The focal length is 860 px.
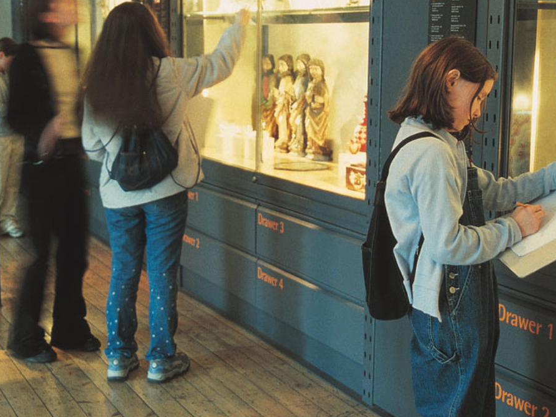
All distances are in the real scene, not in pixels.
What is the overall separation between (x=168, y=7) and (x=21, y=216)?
258 cm

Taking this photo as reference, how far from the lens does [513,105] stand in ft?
8.67

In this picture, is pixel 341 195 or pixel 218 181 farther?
pixel 218 181

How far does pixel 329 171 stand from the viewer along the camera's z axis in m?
4.05

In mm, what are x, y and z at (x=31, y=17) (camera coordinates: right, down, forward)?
(-1069, -830, 3702)

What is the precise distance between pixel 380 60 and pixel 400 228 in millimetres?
1140

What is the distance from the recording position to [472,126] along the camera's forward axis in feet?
7.66

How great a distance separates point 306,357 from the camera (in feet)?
13.0

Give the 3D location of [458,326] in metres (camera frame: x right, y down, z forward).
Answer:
(0.47, 0.31, 2.24)

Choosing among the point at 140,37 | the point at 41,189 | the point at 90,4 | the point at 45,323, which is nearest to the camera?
the point at 140,37

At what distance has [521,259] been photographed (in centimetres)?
212

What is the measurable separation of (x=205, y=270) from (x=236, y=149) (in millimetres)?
707

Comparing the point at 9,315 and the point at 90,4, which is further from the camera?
the point at 90,4

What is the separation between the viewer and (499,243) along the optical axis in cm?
213

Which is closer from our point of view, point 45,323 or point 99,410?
point 99,410

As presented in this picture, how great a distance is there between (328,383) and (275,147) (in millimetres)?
1250

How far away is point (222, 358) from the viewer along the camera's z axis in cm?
404

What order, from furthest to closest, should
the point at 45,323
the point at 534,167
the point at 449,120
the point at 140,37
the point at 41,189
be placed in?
the point at 45,323 → the point at 41,189 → the point at 140,37 → the point at 534,167 → the point at 449,120

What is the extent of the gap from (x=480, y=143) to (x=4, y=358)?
254cm

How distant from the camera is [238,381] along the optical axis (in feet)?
12.3

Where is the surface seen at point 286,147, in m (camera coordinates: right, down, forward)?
(0.04, -0.31, 4.33)

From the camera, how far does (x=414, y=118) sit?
7.39 ft

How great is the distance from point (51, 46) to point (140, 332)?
1.54 meters
